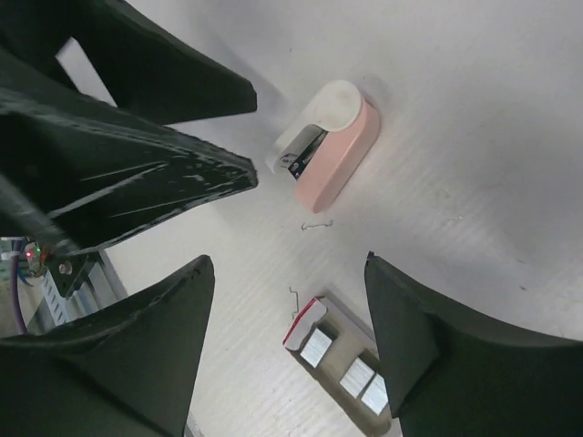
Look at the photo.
The distance from the fingertips to the stapler @ x=328, y=150 is 6.5 centimetres.
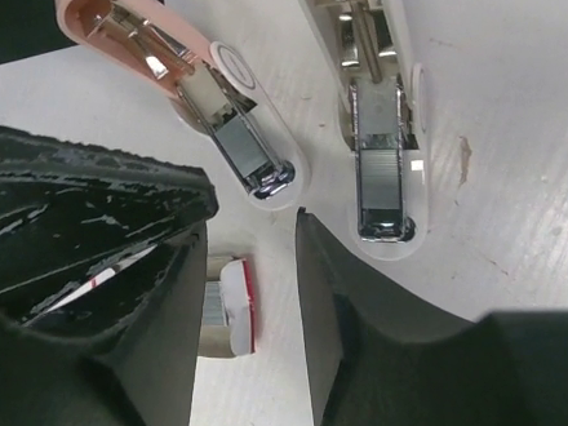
The distance from the fingertips to the white stapler @ x=368, y=91 is 5.7 centimetres.
